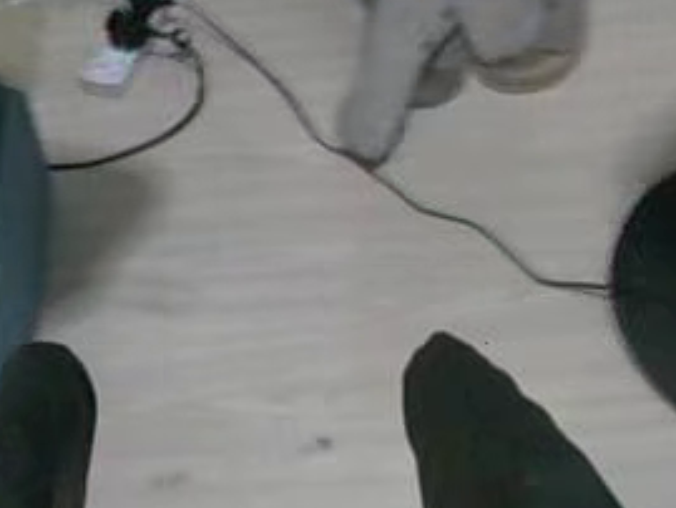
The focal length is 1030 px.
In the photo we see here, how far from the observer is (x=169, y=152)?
1.059 m

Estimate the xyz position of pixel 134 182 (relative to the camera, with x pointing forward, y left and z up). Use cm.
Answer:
(103.8, 21.3, 7.4)

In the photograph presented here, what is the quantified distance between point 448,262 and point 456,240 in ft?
0.088

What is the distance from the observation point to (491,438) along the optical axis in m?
0.085

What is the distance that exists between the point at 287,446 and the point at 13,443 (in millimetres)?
804

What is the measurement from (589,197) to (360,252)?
220 millimetres

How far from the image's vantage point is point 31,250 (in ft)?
2.927

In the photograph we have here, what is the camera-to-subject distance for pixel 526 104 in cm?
107.4

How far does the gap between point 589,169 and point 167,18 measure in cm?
49.8

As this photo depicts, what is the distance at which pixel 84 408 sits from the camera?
9.4 cm

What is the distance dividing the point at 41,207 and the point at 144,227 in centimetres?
11.3

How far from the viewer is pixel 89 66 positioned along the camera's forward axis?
111.9cm

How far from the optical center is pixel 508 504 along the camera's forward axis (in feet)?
0.259

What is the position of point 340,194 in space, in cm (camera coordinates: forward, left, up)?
(101.5, 0.1, 5.8)

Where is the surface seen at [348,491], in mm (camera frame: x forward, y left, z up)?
(844, -5, -193)

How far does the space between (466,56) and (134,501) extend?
576 mm

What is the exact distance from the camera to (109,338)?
3.046 ft

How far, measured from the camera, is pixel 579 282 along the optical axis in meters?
0.946
